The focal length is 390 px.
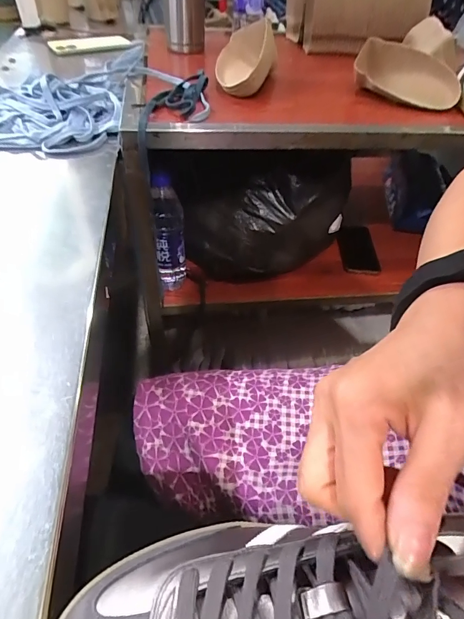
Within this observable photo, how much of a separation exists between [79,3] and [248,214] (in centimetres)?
93.0

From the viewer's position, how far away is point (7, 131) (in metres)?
0.53

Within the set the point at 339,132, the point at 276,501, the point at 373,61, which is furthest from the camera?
the point at 373,61

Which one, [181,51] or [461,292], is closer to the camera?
[461,292]

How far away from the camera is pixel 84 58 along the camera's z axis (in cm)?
84.6

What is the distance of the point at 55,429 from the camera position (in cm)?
24.5

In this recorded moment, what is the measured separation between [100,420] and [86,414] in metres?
0.70

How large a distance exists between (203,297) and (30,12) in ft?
2.83

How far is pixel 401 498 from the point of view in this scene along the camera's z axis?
0.15 m

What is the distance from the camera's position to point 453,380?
0.532ft

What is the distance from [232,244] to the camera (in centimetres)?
73.0

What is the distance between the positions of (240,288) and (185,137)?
34.2cm

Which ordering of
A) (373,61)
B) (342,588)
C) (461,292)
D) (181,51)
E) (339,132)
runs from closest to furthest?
(342,588), (461,292), (339,132), (373,61), (181,51)

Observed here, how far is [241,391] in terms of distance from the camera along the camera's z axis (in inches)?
16.55

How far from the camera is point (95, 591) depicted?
185 mm

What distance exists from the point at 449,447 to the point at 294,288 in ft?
2.12

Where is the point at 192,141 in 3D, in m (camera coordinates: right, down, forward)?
(-0.052, -0.221, 0.513)

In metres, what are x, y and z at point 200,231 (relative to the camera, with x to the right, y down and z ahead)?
(-0.063, -0.156, 0.780)

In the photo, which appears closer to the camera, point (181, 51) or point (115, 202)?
point (115, 202)

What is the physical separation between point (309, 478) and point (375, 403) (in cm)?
4.6

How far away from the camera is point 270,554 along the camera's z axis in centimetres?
18.2

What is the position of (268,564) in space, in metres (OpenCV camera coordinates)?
(0.017, 0.116, 0.176)

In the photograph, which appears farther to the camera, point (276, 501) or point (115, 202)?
point (115, 202)
